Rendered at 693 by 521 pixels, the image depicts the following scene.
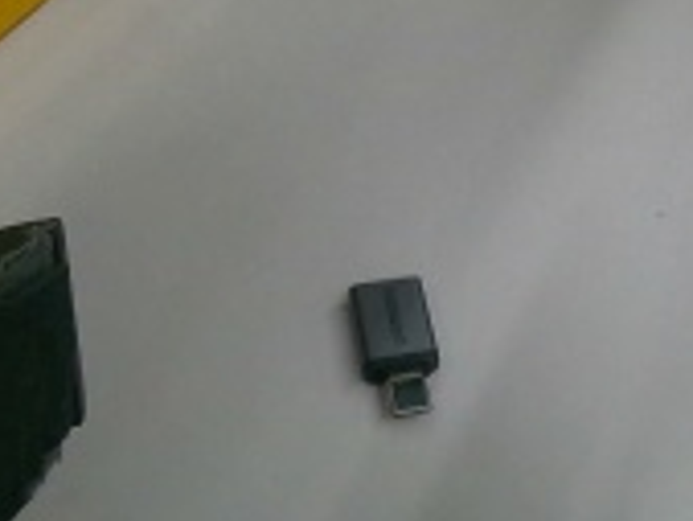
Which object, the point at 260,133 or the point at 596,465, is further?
the point at 260,133

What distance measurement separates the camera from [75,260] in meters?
0.185

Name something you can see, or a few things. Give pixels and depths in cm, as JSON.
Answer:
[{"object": "small dark adapter", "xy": [395, 338], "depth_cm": 17.3}]

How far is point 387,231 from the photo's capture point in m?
0.194

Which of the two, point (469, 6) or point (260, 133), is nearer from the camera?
point (260, 133)

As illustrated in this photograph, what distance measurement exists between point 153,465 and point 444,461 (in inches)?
2.08

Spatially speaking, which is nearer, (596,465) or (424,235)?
(596,465)

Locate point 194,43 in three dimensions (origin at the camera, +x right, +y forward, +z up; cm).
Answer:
(-3.6, 21.8, 5.3)

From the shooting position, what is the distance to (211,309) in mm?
182

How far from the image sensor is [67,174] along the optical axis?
0.196 metres

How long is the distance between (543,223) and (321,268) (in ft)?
0.167

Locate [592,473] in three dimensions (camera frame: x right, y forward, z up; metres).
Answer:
(0.047, 0.169, -0.041)

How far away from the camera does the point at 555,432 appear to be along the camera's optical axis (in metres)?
0.173

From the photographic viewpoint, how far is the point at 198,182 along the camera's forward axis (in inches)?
7.76

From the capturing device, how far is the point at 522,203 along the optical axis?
20.0 centimetres

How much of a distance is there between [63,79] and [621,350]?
0.454ft

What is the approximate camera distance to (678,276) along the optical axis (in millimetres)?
192
